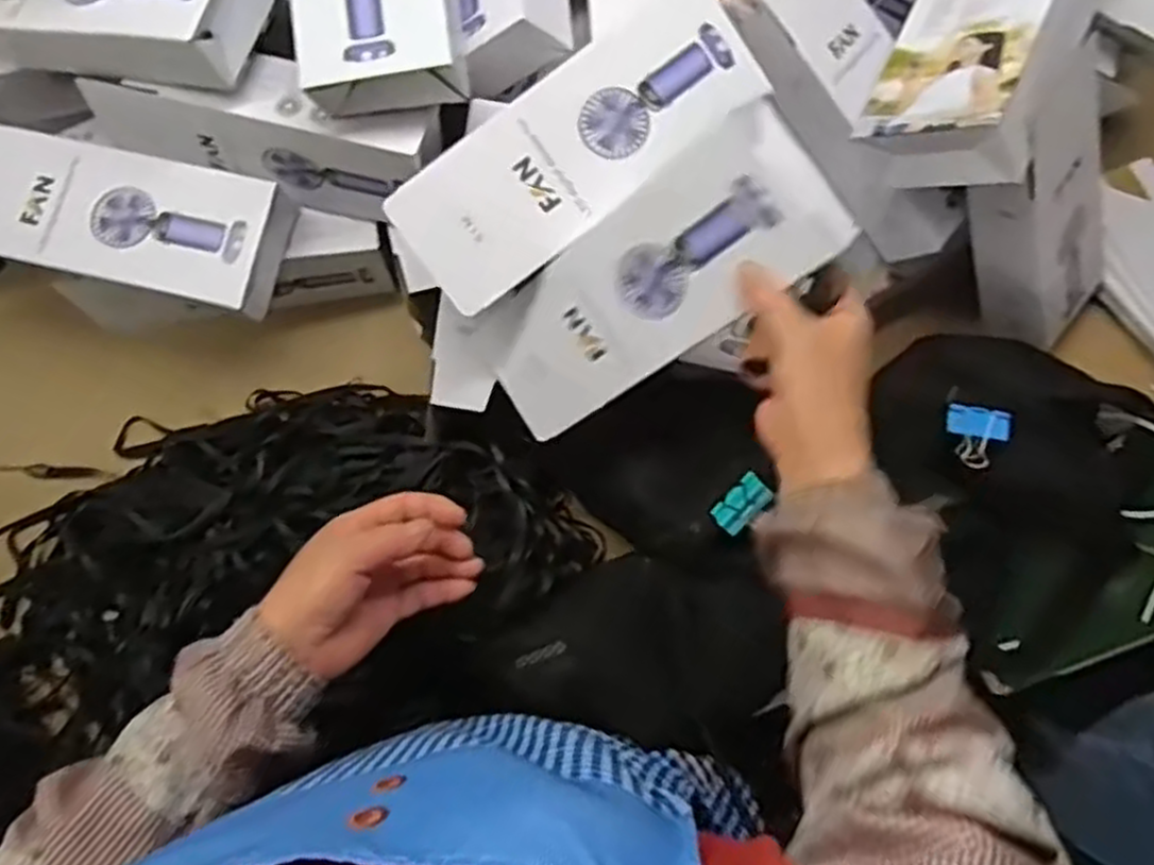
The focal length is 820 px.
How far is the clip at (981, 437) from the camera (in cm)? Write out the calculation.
Edge pixels: (978, 405), (978, 470)
True span ≈ 4.9 cm
Span in pixels = 470 − 405 = 65 px
Distance = focal length × true span ÷ span in pixels = 820 × 4.9 ÷ 65 = 61.8 cm
